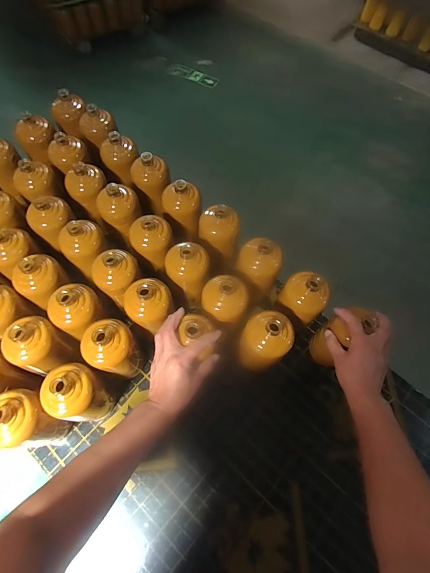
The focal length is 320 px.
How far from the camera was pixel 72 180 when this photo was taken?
2.136 feet

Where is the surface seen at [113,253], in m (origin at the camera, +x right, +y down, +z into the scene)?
(-0.177, -0.057, 0.554)

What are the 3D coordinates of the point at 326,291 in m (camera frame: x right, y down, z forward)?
(0.193, 0.009, 0.554)

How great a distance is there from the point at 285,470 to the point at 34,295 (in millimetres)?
555

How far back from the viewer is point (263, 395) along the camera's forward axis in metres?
0.630

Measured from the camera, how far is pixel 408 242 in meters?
1.504

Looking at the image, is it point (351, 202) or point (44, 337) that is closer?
point (44, 337)

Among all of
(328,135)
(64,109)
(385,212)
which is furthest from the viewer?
(328,135)

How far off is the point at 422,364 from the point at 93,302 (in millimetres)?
1628

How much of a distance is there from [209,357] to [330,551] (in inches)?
15.25

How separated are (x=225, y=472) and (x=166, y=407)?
0.691ft

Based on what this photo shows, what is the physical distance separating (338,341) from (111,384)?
43.1 cm

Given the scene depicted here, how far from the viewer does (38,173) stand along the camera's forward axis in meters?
0.652

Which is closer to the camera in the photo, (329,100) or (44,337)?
(44,337)

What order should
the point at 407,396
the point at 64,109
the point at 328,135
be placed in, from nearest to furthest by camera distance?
1. the point at 407,396
2. the point at 64,109
3. the point at 328,135

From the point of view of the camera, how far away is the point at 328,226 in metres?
1.767

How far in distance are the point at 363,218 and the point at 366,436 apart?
4.902ft

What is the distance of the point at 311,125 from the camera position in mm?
2269

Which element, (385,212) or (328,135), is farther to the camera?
(328,135)

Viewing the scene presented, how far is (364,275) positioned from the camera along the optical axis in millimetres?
1615

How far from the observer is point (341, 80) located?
6.958 feet

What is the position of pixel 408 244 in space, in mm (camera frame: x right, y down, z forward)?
(912, -196, 1505)

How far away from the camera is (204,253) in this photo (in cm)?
58.3
